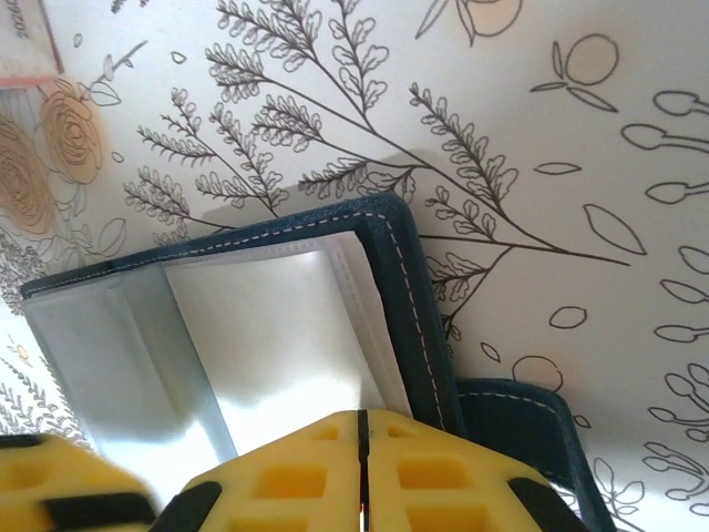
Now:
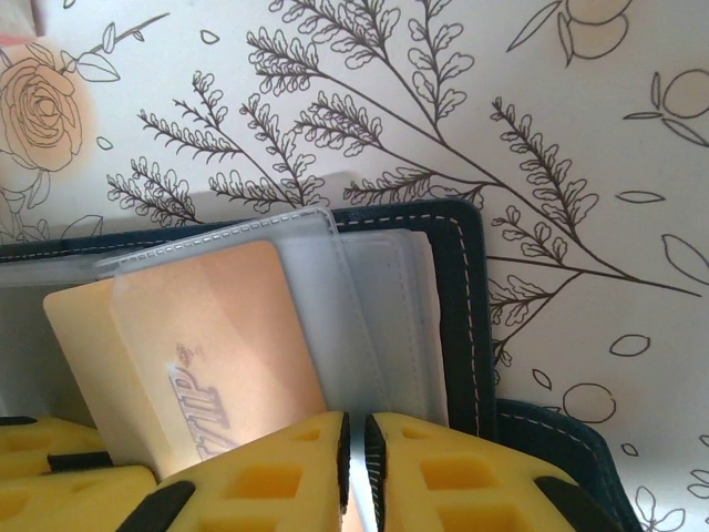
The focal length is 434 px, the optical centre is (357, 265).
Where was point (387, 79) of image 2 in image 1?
[319, 77]
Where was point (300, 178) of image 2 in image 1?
[263, 175]
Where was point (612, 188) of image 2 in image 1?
[529, 162]
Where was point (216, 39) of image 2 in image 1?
[184, 58]
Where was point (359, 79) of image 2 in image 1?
[297, 80]
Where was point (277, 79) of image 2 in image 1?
[233, 88]
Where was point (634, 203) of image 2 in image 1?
[552, 175]
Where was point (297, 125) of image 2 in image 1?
[254, 127]
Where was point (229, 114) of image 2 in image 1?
[202, 123]
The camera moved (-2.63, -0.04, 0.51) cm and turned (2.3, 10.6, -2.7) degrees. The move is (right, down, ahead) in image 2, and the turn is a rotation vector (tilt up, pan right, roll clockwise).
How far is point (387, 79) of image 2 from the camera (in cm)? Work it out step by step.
In image 1: (319, 77)
Lens distortion: small
With the camera's turn undone = (319, 77) rotated by (-2.3, -10.6, 2.7) degrees = (246, 88)
Shift in x = 246 − 387 = -141 px
Pixels from centre = 246 − 357 = -111 px
Depth = (focal length × move right − pixels from centre × move ahead) ÷ shift = (434 × (-2.63) − (-111) × 0.51) ÷ (-141) = (-1141.42 − (-56.61)) ÷ (-141) = -1084.81 ÷ (-141) = 7.7 cm
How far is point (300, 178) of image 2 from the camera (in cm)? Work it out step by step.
In image 1: (263, 175)
Lens distortion: small
With the camera's turn undone = (263, 175) rotated by (-2.3, -10.6, 2.7) degrees = (180, 182)
Shift in x = 180 − 300 = -120 px
Pixels from centre = 180 − 357 = -177 px
Depth = (focal length × move right − pixels from centre × move ahead) ÷ shift = (434 × (-2.63) − (-177) × 0.51) ÷ (-120) = (-1141.42 − (-90.27)) ÷ (-120) = -1051.15 ÷ (-120) = 8.8 cm
